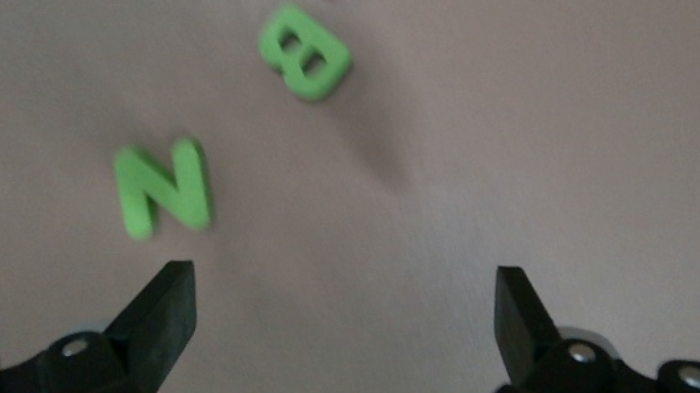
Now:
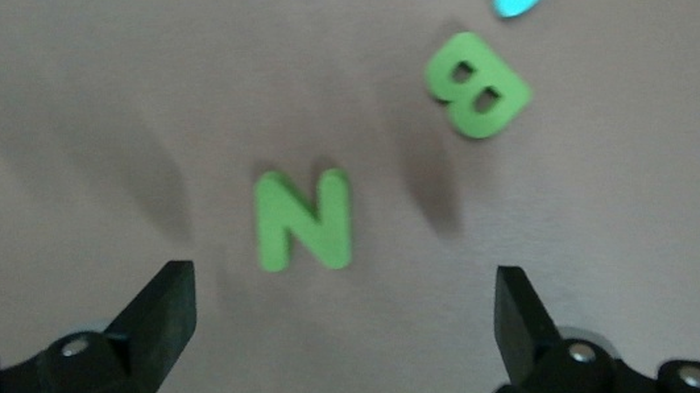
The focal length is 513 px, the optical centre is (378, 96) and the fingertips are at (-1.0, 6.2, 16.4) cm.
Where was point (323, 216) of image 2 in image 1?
[181, 182]
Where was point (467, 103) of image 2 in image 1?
[297, 68]
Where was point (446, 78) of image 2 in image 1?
[275, 46]
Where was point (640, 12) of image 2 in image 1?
out of view
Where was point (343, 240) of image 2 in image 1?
[202, 203]
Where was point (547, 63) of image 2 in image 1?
[366, 29]
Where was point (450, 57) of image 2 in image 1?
[276, 27]
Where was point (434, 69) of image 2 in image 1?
[262, 38]
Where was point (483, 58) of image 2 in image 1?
[305, 26]
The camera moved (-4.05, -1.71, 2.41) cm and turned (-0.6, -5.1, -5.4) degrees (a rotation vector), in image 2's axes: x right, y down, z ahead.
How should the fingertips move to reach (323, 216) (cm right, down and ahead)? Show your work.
Match in image 1: (181, 182)
Lens distortion: small
Corrected for the turn = (181, 182) rotated by (0.6, 5.1, 5.4) degrees = (225, 158)
Parallax in x = 225 - 323 = -98 px
Pixels from centre = 225 - 378 = -153 px
Depth = (focal length * move right - pixels from centre * move ahead) / parallax = (513 * (-4.05) - (-153) * 2.41) / (-98) = (-2077.65 - (-368.73)) / (-98) = -1708.92 / (-98) = 17.4 cm
Right of the camera = (x - centre x) * depth / focal length = (323 - 378) * 17.4 / 513 = -1.9 cm
Down from the camera = (y - centre y) * depth / focal length = (216 - 96) * 17.4 / 513 = 4.1 cm
From the fingertips = (right, down, depth) - fingertips = (-1.9, 4.1, 17.4) - (-1.0, 6.2, 16.4) = (-0.9, -2.1, 1.0) cm
Between the fingers? no
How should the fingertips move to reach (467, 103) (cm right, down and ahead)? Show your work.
Match in image 1: (297, 68)
Lens distortion: small
Corrected for the turn = (297, 68) rotated by (0.6, 5.1, 5.4) degrees = (346, 58)
Parallax in x = 346 - 467 = -121 px
Pixels from centre = 346 - 378 = -32 px
Depth = (focal length * move right - pixels from centre * move ahead) / parallax = (513 * (-4.05) - (-32) * 2.41) / (-121) = (-2077.65 - (-77.12)) / (-121) = -2000.53 / (-121) = 16.5 cm
Right of the camera = (x - centre x) * depth / focal length = (467 - 378) * 16.5 / 513 = 2.9 cm
Down from the camera = (y - centre y) * depth / focal length = (103 - 96) * 16.5 / 513 = 0.2 cm
From the fingertips = (right, down, depth) - fingertips = (2.9, 0.2, 16.5) - (-1.0, 6.2, 16.4) = (3.9, -6.0, 0.1) cm
Between the fingers? no
